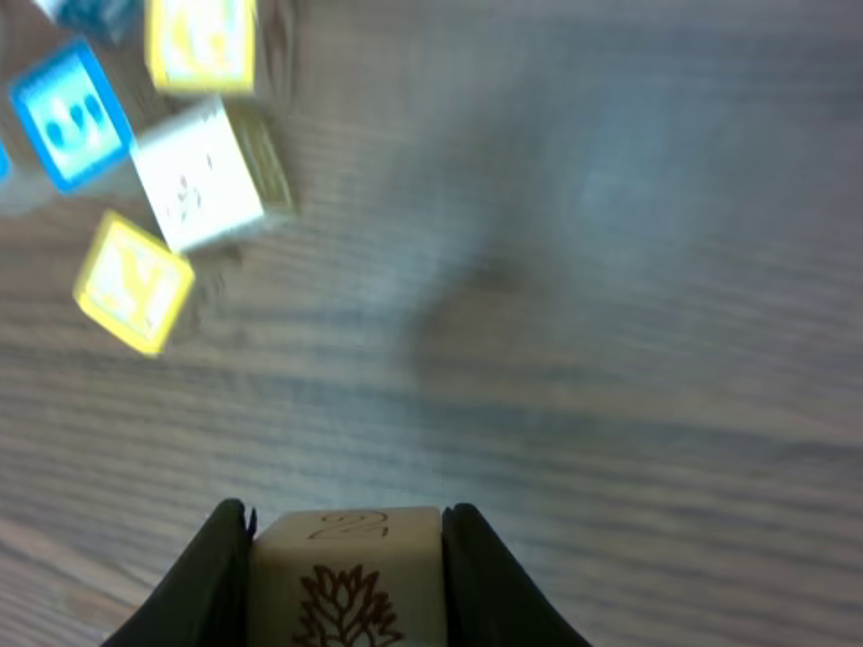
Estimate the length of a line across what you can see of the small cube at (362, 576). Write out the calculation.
Real span ≈ 2.6 cm
Opposite edges: (250, 576), (443, 576)
Span in pixels = 443 − 250 = 193 px
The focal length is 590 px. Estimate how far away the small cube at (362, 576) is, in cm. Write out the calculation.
Distance from the camera = focal length × real span ÷ span in pixels = 590 × 2.6 ÷ 193 = 7.9 cm
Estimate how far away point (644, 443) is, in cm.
17.3
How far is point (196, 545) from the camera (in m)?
0.08
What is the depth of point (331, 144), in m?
0.18
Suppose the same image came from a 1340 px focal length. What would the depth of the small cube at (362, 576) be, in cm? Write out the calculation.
Distance from the camera = focal length × real span ÷ span in pixels = 1340 × 2.6 ÷ 193 = 18.1 cm
